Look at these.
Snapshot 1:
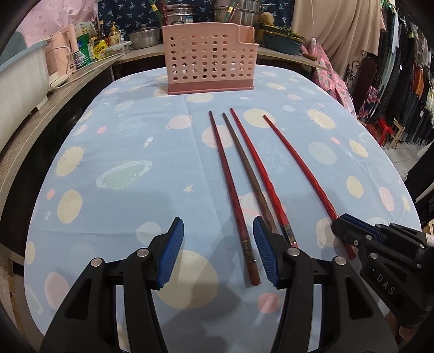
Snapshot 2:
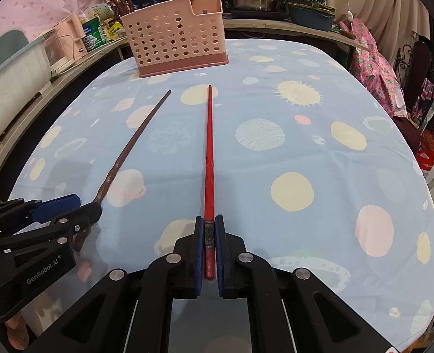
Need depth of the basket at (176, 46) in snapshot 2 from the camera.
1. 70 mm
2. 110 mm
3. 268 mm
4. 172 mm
3
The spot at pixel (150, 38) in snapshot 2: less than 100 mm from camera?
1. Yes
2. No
2
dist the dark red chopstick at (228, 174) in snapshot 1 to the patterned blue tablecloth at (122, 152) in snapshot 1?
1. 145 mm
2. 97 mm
1
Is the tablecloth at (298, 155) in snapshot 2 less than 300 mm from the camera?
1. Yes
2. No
1
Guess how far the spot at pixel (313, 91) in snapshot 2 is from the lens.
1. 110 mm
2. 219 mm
2
